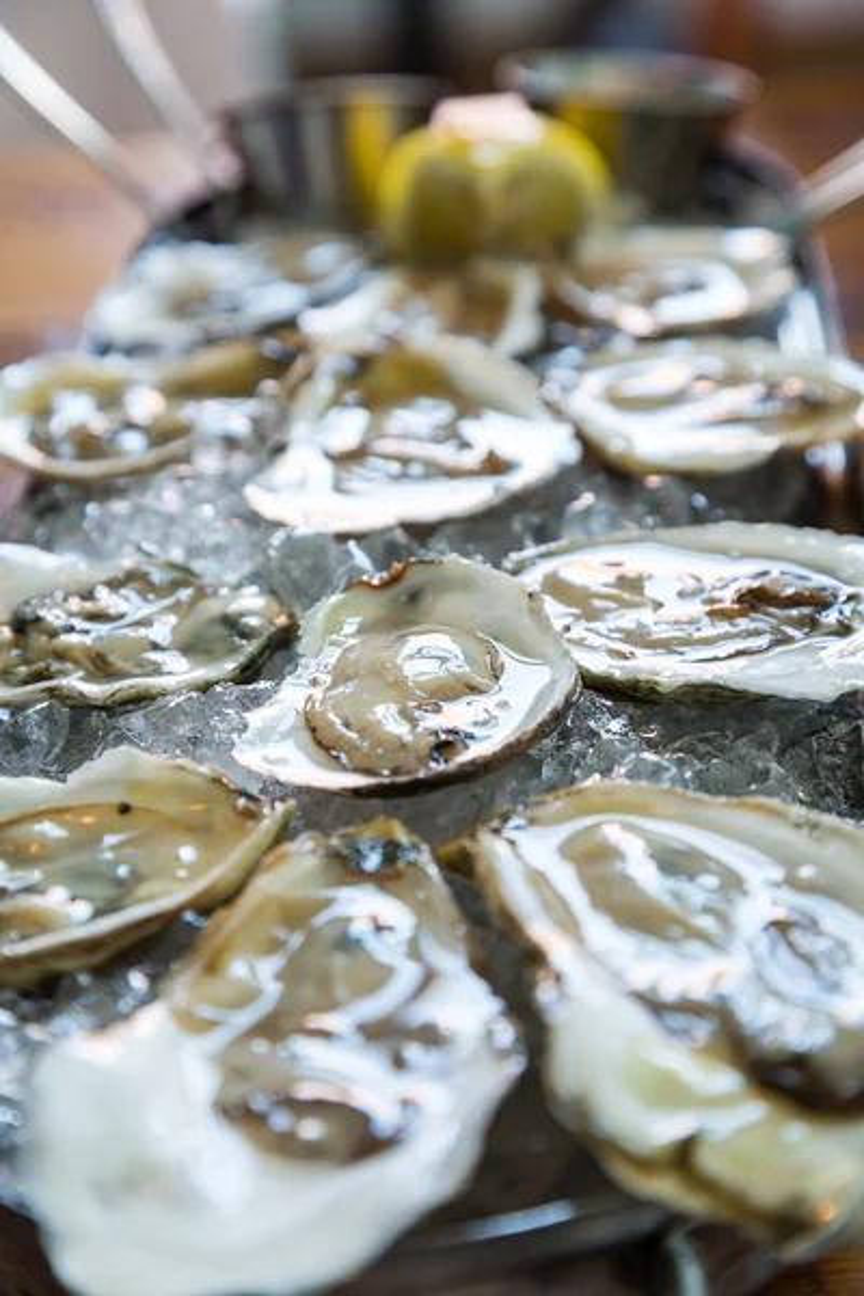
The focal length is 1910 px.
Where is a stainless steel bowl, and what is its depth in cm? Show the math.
Position in the image: (638, 111)
Edge pixels: (497, 68), (720, 137)
Size in the image = sqrt((720 - 497)**2 + (137 - 68)**2) = 233 px
Real size ~ 7.1 cm
Depth = focal length * real size / size in the image = 1910 * 7.1 / 233 = 58.2 cm
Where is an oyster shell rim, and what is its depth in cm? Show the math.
Position in the image: (452, 767)
Edge pixels: (236, 750), (577, 668)
Size in the image = sqrt((577 - 236)**2 + (750 - 668)**2) = 351 px
Real size ~ 5.7 cm
Depth = focal length * real size / size in the image = 1910 * 5.7 / 351 = 31.0 cm
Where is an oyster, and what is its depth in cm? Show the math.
Position in the image: (411, 683)
Edge pixels: (234, 752), (554, 631)
Size in the image = sqrt((554 - 234)**2 + (752 - 631)**2) = 342 px
Real size ~ 5.9 cm
Depth = focal length * real size / size in the image = 1910 * 5.9 / 342 = 33.0 cm
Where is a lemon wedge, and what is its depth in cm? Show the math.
Position in the image: (489, 182)
Edge pixels: (379, 195), (605, 169)
Size in the image = sqrt((605 - 379)**2 + (195 - 169)**2) = 227 px
Real size ~ 6.0 cm
Depth = focal length * real size / size in the image = 1910 * 6.0 / 227 = 50.5 cm
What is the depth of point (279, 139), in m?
0.59
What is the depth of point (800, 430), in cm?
40.3
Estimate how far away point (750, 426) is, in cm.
40.8
